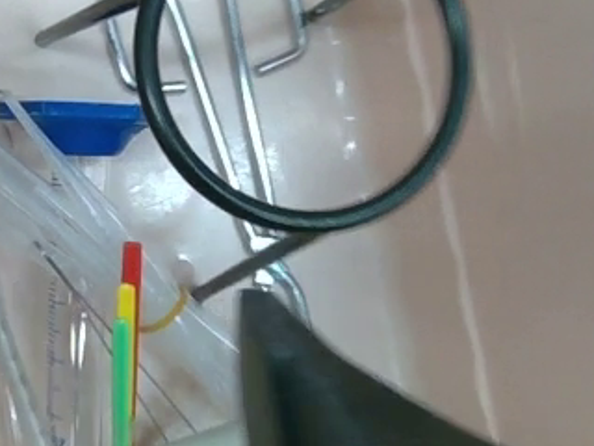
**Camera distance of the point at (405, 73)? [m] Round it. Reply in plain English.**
The point at (405, 73) sits 0.31 m from the camera.

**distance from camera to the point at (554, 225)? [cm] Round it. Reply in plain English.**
Along the camera's viewing axis, the point at (554, 225) is 27 cm out.

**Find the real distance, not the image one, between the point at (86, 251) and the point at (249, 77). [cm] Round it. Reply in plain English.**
Straight-line distance, the point at (86, 251) to the point at (249, 77): 10 cm.

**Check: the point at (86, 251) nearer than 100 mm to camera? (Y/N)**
N.

